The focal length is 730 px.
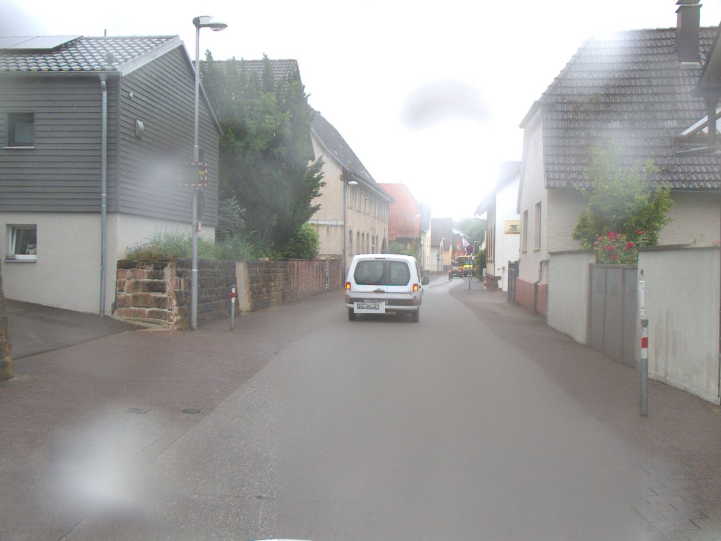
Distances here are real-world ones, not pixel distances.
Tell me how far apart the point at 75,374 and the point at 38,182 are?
25.3 feet

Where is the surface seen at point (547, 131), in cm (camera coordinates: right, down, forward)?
(529, -374, 2056)

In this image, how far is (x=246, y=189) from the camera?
78.9 feet

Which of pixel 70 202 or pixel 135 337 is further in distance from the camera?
pixel 70 202

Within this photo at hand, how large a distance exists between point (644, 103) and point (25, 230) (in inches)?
651

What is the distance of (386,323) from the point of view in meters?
16.1

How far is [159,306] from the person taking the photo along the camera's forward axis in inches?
601

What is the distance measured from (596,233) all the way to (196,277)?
9.38m

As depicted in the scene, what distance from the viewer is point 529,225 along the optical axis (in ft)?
85.0

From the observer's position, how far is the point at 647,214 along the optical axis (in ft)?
54.5

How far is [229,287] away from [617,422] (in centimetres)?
1311

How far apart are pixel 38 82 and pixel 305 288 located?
52.2 feet

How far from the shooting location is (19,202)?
51.9 feet

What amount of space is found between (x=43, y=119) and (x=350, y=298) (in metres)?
7.57

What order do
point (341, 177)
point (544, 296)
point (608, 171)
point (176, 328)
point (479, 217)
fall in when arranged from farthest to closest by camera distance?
point (479, 217)
point (341, 177)
point (544, 296)
point (608, 171)
point (176, 328)

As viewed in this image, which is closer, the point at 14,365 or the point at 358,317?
the point at 14,365

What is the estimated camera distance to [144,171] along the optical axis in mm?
16629

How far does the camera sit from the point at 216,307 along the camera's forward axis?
17.6 metres

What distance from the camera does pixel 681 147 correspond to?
8.97 meters

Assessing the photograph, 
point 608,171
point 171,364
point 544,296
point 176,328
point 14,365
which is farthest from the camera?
point 544,296

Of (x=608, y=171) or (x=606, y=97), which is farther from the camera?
(x=606, y=97)

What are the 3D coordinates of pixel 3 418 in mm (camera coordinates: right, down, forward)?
(-3329, 1308, 6808)

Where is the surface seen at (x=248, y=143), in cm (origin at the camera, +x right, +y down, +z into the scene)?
(-367, -398, 2388)
